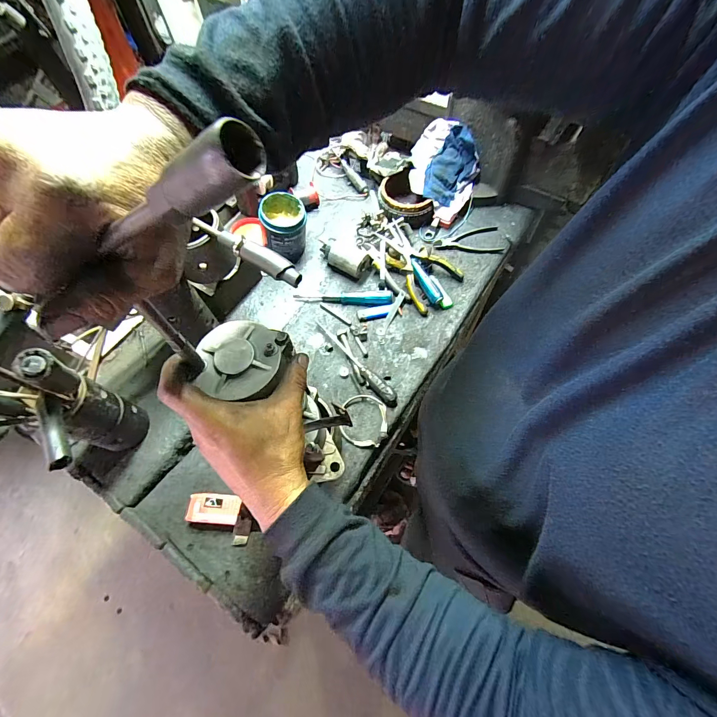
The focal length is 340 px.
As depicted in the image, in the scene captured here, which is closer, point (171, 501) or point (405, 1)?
point (405, 1)

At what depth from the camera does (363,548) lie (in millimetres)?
267

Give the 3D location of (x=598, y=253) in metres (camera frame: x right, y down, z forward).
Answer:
(0.155, -0.068, 0.217)

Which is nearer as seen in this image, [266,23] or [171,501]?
[266,23]

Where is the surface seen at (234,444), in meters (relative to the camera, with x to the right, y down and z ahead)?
(-0.101, 0.069, 0.272)

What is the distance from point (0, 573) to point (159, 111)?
1660 mm

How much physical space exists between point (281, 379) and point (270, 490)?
93 millimetres

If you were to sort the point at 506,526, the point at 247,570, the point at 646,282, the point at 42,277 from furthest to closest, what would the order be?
the point at 247,570 > the point at 506,526 > the point at 646,282 > the point at 42,277

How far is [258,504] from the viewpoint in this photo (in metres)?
0.277

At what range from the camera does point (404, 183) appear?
757 millimetres

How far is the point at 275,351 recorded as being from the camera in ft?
0.990

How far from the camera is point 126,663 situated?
1.033 m

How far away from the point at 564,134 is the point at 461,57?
56.2 cm

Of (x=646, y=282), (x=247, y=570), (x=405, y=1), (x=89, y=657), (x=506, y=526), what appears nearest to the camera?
(x=646, y=282)

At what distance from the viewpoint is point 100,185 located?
14.9 cm

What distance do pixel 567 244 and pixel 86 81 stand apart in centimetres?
56.2

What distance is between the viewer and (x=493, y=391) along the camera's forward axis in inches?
12.23

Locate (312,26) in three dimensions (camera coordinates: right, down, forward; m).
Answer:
(-0.028, -0.201, 0.203)

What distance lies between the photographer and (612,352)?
0.658 ft

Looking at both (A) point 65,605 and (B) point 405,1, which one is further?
(A) point 65,605

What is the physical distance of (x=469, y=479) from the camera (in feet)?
1.024

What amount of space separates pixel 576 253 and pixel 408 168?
0.623 m

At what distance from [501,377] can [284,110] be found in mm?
266
